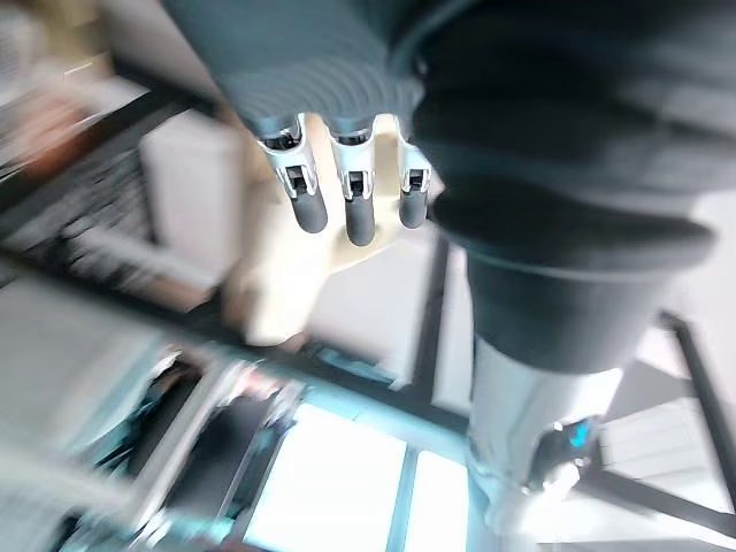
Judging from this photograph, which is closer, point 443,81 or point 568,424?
point 443,81

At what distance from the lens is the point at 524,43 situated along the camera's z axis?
37mm

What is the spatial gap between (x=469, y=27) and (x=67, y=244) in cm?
29.7

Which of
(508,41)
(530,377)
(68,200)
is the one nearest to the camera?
(508,41)

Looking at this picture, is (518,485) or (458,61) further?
(518,485)

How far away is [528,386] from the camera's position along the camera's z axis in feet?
0.211

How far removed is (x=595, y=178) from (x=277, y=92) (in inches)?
2.12

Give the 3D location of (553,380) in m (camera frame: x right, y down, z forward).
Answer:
(0.031, 0.016, 0.060)

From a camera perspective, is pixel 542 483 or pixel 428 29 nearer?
pixel 428 29

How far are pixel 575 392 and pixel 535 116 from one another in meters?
0.046

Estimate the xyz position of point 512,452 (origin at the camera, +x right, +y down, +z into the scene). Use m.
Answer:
(0.030, 0.037, 0.076)

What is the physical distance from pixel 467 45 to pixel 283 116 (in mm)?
48

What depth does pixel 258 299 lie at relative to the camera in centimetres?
17.8

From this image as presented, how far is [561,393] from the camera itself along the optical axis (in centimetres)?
6.1

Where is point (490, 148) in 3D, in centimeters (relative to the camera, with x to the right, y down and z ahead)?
(1.4, -1.8, 4.4)

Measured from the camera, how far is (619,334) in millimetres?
52

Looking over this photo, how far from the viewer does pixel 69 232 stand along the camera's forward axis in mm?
240

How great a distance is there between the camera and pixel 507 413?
71 millimetres

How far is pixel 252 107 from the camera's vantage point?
0.226 feet

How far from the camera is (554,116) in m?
0.039

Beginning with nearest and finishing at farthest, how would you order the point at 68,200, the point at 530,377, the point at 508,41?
the point at 508,41, the point at 530,377, the point at 68,200
